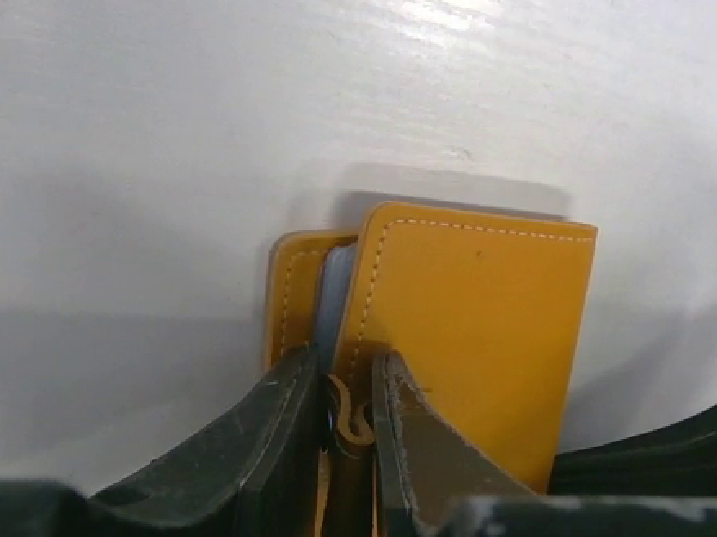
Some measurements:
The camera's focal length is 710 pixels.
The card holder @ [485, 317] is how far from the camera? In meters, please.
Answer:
0.156 metres
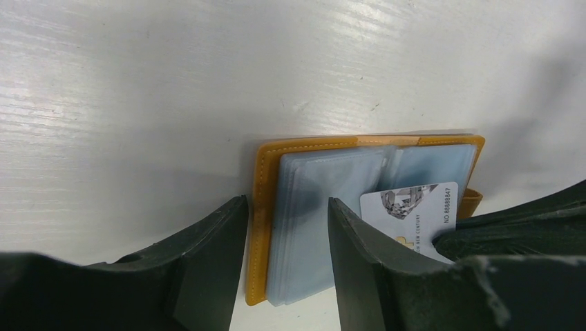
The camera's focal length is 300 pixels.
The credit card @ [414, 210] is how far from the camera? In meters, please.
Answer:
0.178 metres
